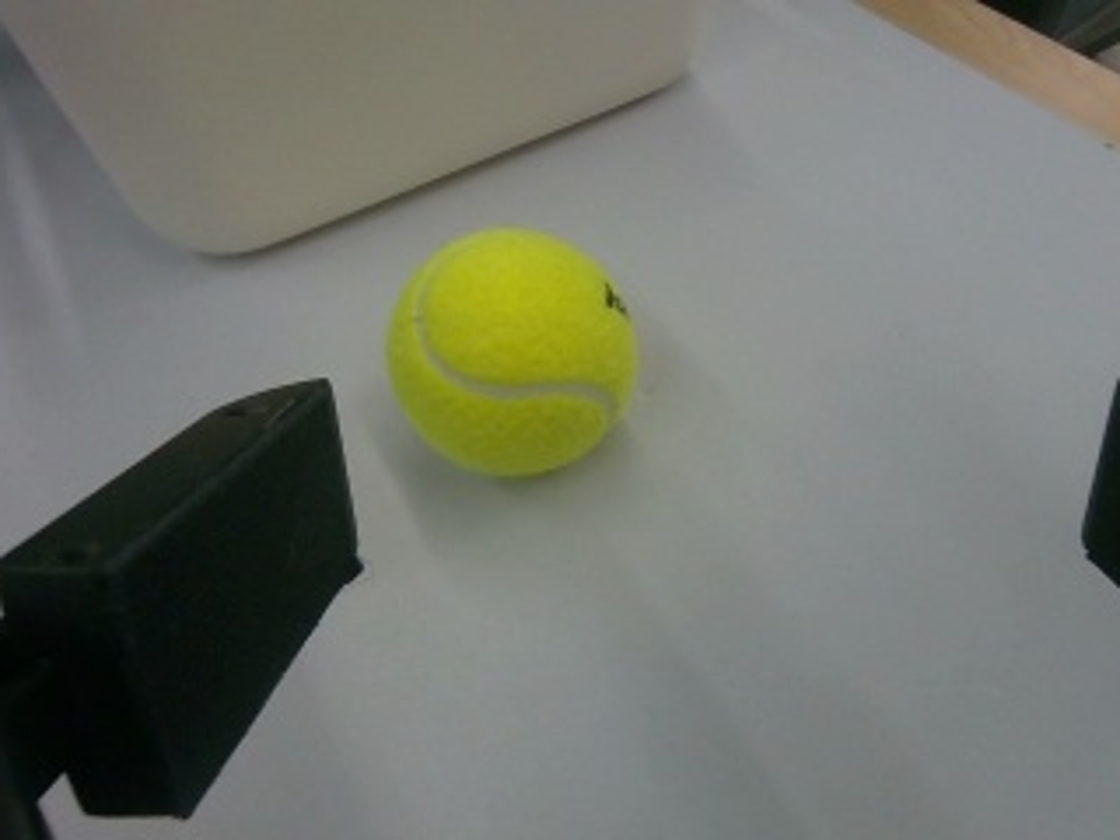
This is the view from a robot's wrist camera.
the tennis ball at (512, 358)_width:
6.2 centimetres
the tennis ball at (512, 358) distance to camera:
18.0 centimetres
